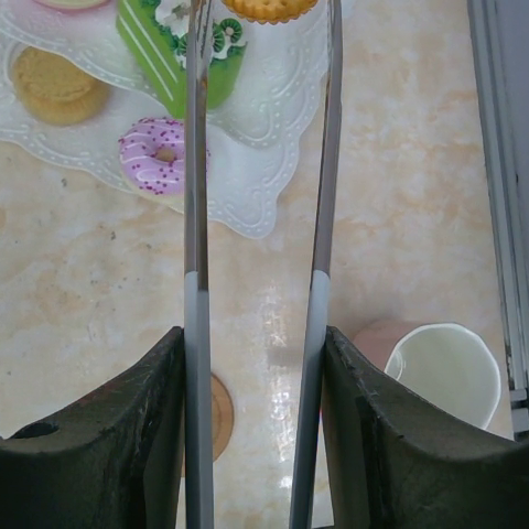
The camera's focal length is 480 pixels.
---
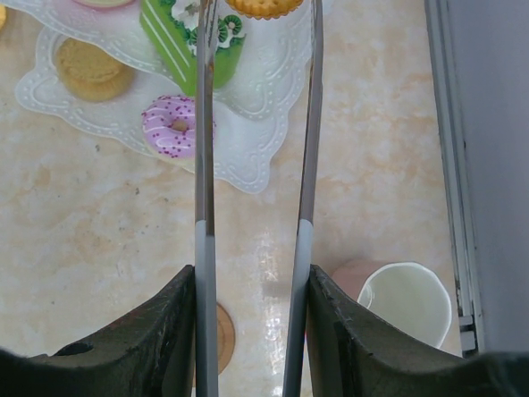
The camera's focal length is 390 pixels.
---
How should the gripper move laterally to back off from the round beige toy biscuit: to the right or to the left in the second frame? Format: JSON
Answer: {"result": "right"}
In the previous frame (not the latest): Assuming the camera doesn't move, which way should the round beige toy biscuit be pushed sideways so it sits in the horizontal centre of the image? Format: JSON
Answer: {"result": "right"}
